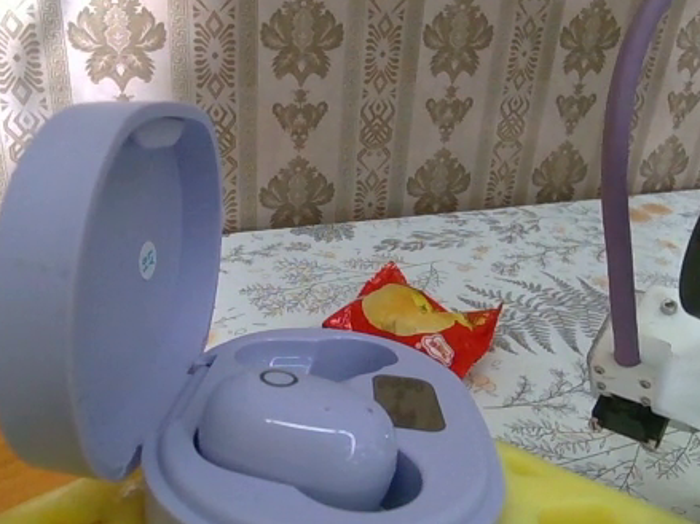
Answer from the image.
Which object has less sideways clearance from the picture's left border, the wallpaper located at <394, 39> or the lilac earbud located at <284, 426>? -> The lilac earbud
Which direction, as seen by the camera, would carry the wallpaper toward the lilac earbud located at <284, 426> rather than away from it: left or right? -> Left
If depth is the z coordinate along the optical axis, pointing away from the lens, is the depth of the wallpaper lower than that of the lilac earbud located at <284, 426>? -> No
